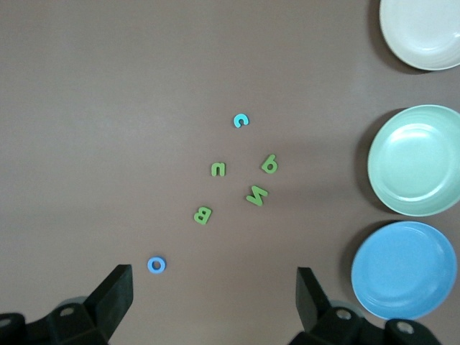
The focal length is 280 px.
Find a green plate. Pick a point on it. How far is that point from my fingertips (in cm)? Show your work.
Where the fingertips would meet: at (214, 280), depth ≈ 16.4 cm
Green plate: at (414, 154), depth ≈ 50.6 cm
Forward = object depth - fingertip depth = 50.6 - 16.4 = 34.2 cm
Right of the fingertips ≈ 34.4 cm
Down from the fingertips ≈ -10.1 cm
Total distance = √(forward² + right² + down²) = √(34.2² + 34.4² + (-10.1)²) = 49.5 cm
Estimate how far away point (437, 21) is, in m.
0.48
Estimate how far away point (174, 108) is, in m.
0.49
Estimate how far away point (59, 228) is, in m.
0.51
